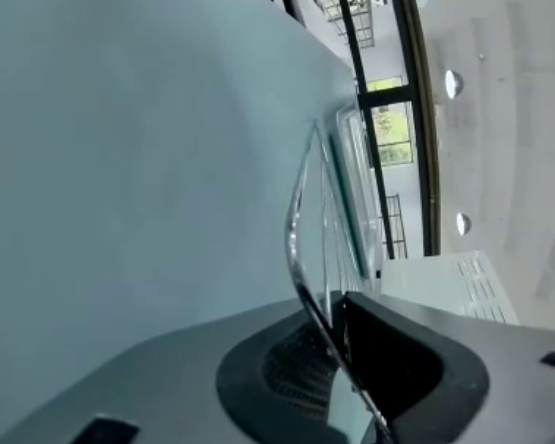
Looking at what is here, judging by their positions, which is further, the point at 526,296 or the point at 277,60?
the point at 526,296

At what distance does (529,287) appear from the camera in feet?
8.712

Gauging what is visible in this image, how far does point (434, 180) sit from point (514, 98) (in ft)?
13.327

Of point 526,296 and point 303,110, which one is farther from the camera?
point 526,296

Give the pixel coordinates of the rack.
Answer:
(311,229)

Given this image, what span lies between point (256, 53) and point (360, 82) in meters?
0.691

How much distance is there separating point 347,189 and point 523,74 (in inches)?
176.85

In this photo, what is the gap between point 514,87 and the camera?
1.887 m

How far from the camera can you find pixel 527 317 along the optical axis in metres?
2.309

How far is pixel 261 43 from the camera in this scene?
0.135 meters

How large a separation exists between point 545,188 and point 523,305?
2.320 meters

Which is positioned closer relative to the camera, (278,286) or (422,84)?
(278,286)

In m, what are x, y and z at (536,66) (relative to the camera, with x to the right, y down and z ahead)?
(3.694, -2.240, 1.297)

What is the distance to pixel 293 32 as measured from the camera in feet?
0.610

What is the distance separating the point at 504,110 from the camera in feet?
7.606

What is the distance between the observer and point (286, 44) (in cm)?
17.1

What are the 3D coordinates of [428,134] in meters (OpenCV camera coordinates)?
(0.512, -0.300, 0.606)

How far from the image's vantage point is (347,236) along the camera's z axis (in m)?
0.321
